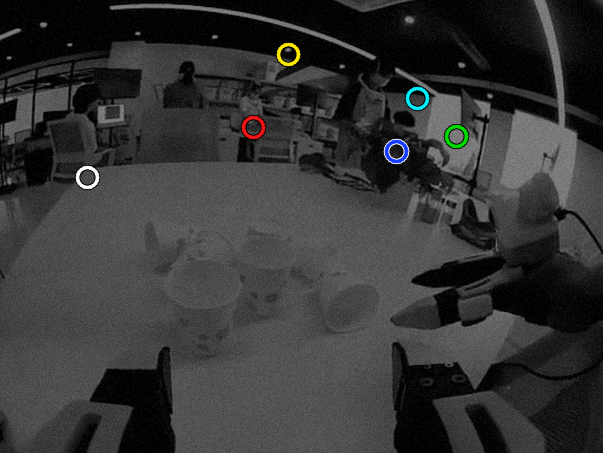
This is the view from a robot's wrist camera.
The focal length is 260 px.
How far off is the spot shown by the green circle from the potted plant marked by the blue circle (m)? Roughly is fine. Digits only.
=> 5.1
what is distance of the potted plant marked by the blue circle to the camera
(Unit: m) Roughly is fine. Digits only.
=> 0.8
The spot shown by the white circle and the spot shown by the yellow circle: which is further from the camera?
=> spot shown by the yellow circle
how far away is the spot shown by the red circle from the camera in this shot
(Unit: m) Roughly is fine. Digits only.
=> 3.4
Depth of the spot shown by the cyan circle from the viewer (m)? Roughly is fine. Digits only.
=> 5.1
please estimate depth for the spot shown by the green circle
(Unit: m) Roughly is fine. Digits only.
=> 4.5
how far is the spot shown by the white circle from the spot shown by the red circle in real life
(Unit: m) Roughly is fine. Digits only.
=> 3.0
